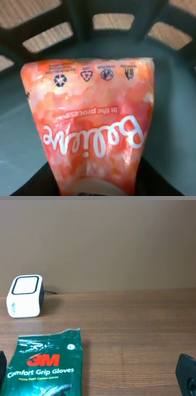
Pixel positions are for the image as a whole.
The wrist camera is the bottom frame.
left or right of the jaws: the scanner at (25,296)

Hmm, left.

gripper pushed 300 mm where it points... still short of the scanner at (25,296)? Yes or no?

Yes

